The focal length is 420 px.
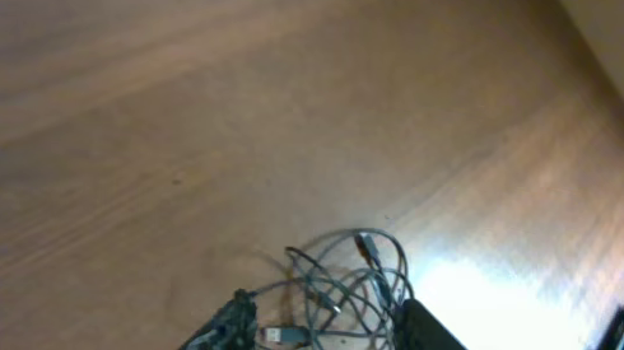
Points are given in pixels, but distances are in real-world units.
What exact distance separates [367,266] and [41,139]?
331mm

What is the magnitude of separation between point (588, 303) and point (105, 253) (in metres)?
0.632

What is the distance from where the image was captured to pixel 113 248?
359mm

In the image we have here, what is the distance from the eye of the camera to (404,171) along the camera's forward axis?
0.509m

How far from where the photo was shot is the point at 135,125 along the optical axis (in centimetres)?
39.5

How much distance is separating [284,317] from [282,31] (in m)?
0.323

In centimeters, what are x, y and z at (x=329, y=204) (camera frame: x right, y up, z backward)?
(1.9, -3.2, -45.3)

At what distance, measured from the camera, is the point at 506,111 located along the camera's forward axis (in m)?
0.624

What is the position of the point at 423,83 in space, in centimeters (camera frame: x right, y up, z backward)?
(15.5, 12.8, -56.7)

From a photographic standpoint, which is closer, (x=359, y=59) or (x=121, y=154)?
(x=121, y=154)

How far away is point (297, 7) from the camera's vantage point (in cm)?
51.4

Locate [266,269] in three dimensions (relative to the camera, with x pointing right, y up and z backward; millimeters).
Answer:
(-43, -91, -406)

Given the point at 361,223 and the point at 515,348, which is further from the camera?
the point at 515,348

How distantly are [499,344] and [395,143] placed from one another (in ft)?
0.914

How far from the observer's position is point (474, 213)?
1.761ft

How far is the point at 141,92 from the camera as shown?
40.7 centimetres

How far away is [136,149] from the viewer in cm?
38.9

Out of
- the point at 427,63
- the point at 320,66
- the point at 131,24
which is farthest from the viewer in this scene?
the point at 427,63

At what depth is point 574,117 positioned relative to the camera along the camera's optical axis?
2.288ft

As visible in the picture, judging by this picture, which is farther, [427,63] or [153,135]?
[427,63]

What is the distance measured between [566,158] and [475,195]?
0.754 feet

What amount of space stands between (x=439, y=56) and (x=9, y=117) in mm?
517

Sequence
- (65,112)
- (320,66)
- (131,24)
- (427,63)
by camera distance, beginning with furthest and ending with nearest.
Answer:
(427,63)
(320,66)
(131,24)
(65,112)
